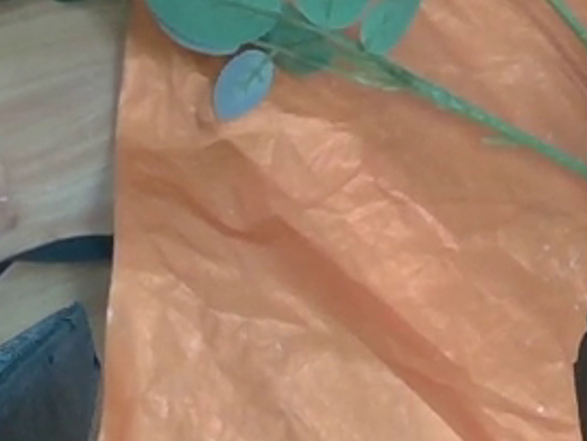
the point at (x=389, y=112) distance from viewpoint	38.9 cm
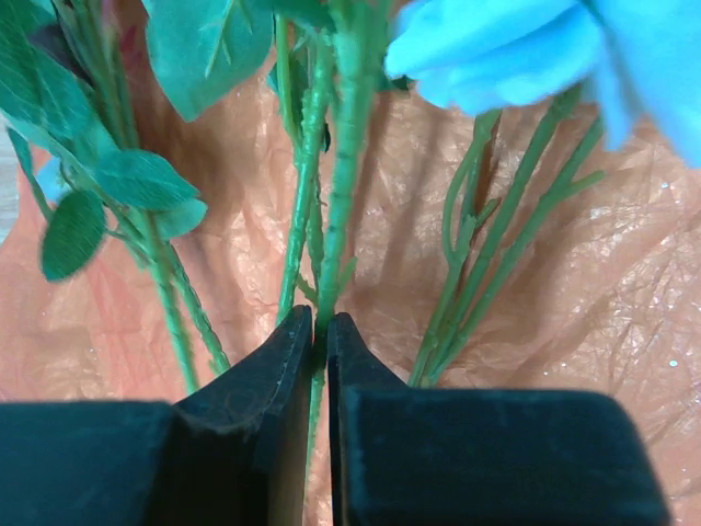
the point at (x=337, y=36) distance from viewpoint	10.5 cm
